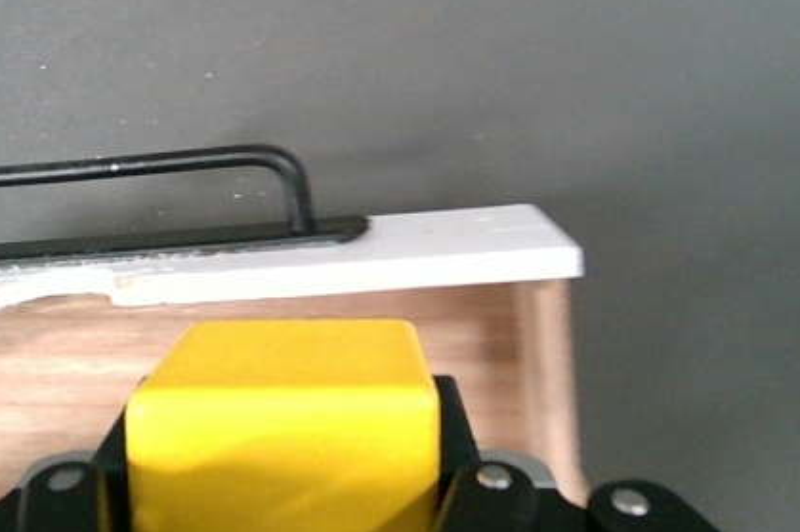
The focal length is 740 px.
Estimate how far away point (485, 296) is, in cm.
28.2
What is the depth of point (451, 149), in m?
0.40
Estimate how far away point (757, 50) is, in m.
0.39
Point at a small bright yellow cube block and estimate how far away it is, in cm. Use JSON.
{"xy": [285, 435], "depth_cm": 11.4}
